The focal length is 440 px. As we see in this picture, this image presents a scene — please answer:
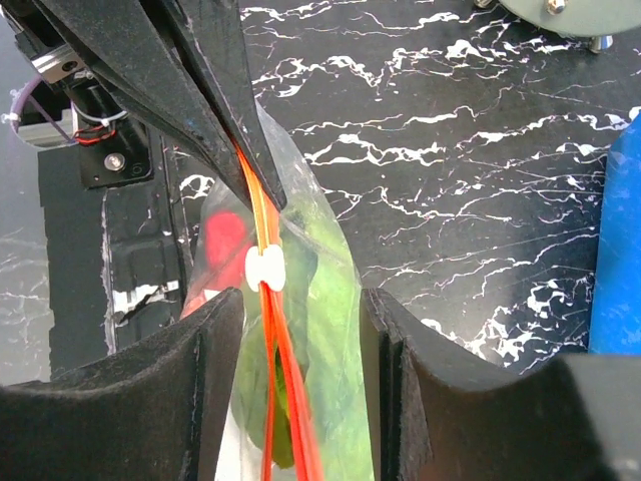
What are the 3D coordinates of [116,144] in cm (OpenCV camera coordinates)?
(-21.1, -9.9, 45.0)

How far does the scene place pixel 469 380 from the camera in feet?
0.216

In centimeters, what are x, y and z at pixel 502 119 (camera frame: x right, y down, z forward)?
(20.8, -13.8, 49.4)

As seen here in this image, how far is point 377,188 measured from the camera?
17.88 inches

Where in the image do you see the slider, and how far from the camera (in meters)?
[264,268], 0.146 meters

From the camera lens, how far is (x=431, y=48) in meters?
0.524

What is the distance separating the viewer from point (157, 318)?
1.307ft

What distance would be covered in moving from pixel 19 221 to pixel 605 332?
552mm

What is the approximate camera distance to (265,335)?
14.8 centimetres

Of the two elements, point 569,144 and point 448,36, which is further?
point 448,36

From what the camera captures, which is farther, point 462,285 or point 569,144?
point 569,144

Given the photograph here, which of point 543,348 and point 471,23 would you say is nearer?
point 543,348

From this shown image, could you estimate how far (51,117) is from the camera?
18.14 inches

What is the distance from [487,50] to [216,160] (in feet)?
1.620

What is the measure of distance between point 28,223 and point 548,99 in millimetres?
579

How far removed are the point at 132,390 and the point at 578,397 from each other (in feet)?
0.184

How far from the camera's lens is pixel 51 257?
41.1cm

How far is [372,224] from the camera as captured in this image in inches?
17.32
